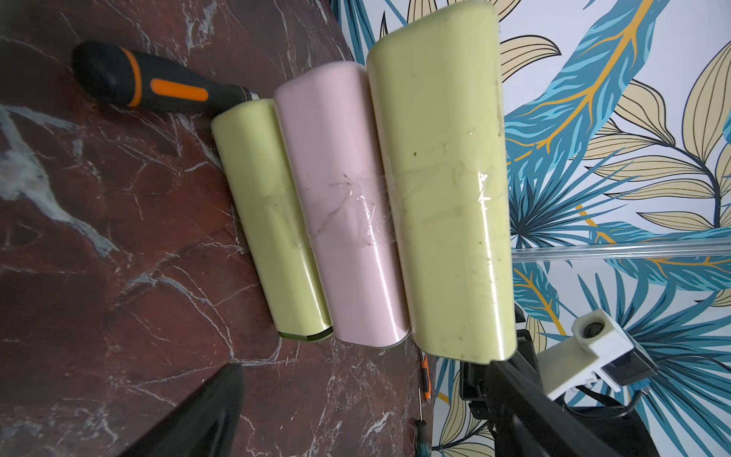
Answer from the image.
The screwdriver, left or right of the fingertips, and how much in cm?

Left: 13.7 cm

What forward distance along the tool axis separates the fingertips from the screwdriver in cm?

Approximately 13.0 cm

Would you say the end effector should go up or down, in its camera view, to point directly at the screwdriver?

Up

